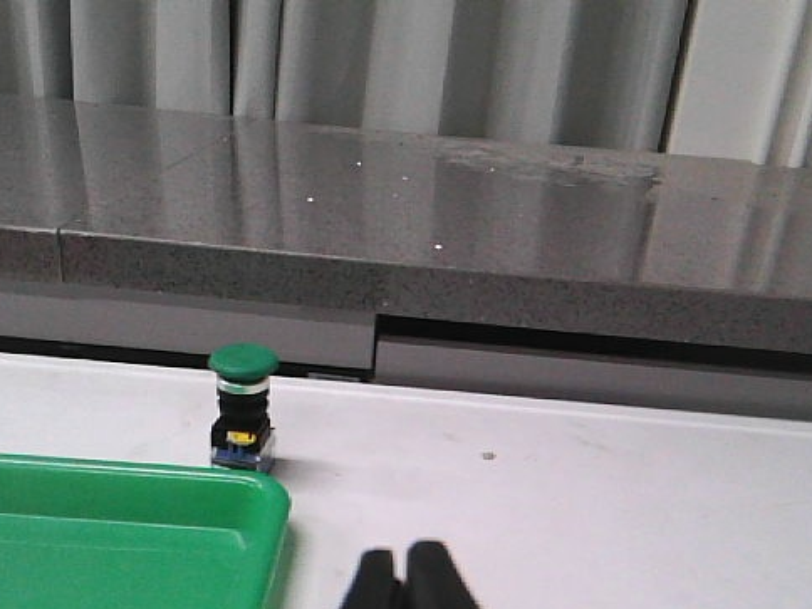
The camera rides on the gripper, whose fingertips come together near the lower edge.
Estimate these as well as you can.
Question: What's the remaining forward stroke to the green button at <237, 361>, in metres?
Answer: 0.344 m

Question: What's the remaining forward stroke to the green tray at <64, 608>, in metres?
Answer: 0.230 m

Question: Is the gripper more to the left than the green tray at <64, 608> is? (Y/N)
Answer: N

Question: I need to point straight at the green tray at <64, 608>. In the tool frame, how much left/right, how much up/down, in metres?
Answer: 0.158 m to the left; 0.163 m down

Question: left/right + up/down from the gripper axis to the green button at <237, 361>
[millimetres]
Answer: 93 mm to the left; 80 mm down

